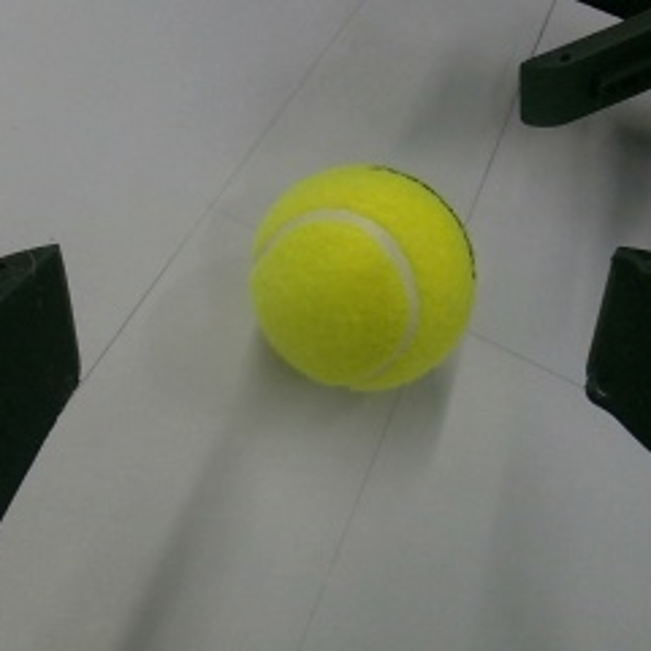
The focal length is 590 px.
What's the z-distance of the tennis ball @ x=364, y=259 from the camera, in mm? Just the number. 148
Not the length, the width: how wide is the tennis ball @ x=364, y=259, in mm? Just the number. 62
